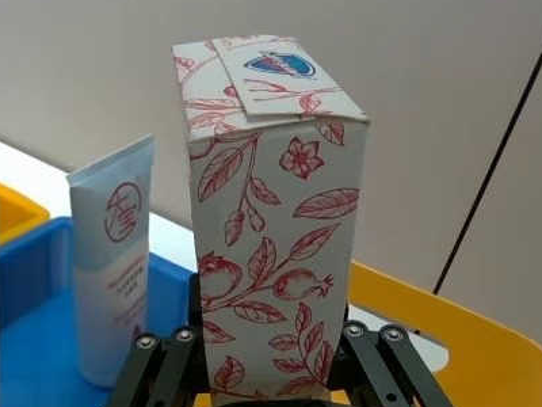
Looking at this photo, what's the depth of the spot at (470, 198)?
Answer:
45.9 centimetres
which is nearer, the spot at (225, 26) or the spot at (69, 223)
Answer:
the spot at (69, 223)
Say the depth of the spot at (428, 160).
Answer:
46.0 centimetres
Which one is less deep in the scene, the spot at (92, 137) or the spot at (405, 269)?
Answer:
the spot at (405, 269)
